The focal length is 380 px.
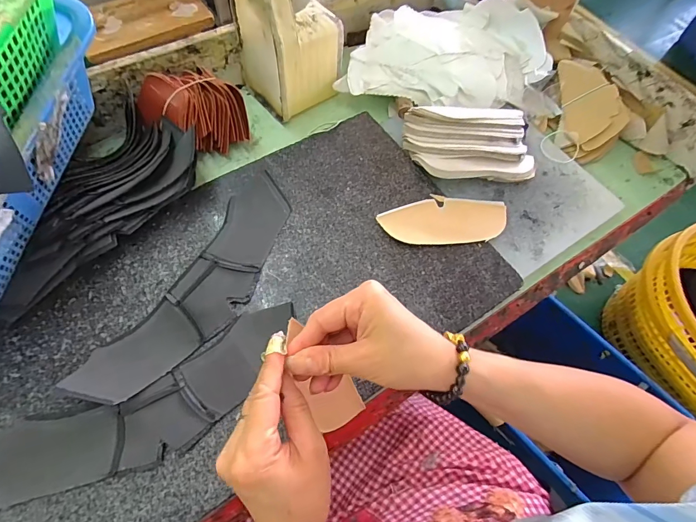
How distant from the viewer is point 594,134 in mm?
559

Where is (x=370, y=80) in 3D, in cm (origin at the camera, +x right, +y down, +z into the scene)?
(3.4, -27.6, 57.9)

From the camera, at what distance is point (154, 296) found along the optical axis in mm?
423

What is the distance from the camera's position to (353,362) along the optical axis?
0.25m

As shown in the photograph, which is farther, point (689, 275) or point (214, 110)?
point (689, 275)

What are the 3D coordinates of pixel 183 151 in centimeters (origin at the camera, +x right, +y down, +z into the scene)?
(-20.5, -13.7, 47.2)

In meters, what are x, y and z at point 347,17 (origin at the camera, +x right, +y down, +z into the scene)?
(-0.001, -0.414, 0.641)

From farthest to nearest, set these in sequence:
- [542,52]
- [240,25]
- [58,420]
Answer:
[542,52], [240,25], [58,420]

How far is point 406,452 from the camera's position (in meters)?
0.47

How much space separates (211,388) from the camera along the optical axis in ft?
1.24

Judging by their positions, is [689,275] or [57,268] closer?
[57,268]

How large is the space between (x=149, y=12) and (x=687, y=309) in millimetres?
1640

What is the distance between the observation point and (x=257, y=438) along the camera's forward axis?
0.23m

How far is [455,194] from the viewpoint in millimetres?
509

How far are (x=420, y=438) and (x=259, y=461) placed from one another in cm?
30.8

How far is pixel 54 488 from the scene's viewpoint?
1.101 feet

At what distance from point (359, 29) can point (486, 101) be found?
272mm

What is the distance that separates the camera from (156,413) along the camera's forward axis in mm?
362

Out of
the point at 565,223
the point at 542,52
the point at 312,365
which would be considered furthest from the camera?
the point at 542,52

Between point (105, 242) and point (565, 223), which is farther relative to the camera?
point (565, 223)

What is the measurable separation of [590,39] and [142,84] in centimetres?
68.0

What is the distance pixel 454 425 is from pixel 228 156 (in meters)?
0.49

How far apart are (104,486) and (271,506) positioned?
212 millimetres
